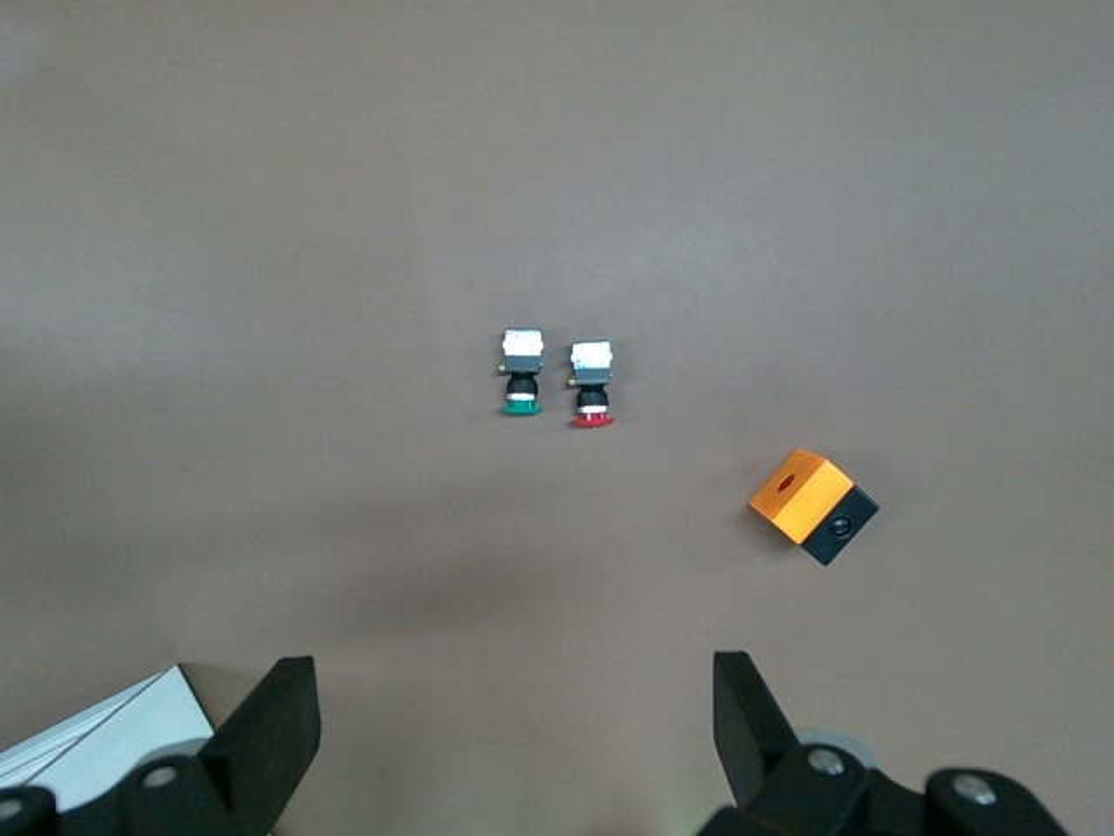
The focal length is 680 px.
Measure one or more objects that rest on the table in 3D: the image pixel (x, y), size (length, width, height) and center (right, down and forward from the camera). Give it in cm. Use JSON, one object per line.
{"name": "orange and black block", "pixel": [808, 497], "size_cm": [7.4, 7.1, 7.7], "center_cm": [22.8, 7.6, 61.4]}

